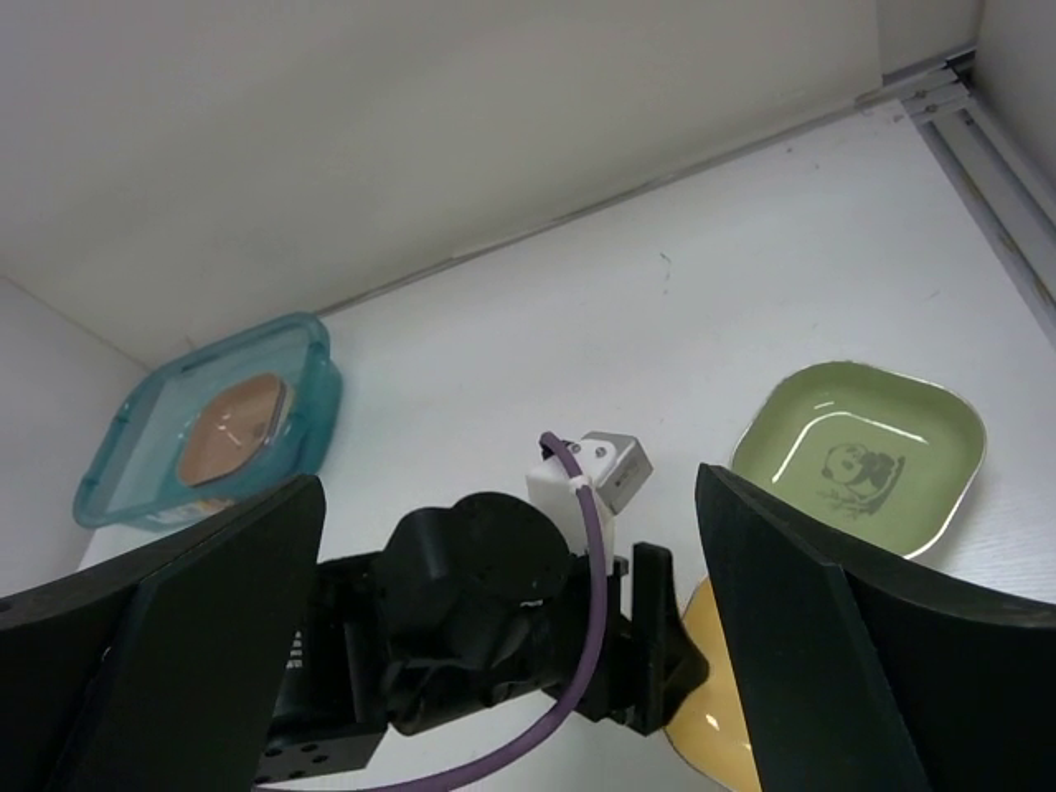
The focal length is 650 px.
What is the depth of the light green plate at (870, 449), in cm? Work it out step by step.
Physical size ≈ 14.0 cm
Opposite edges: (769, 398), (962, 495)
Apparent size = sqrt((962 - 769)^2 + (495 - 398)^2) = 216 px
Depth = focal length * physical size / apparent size = 650 * 14.0 / 216 = 42.1 cm
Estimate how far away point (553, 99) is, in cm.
71.2
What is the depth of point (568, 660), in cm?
31.6
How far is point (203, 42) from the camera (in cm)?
66.4
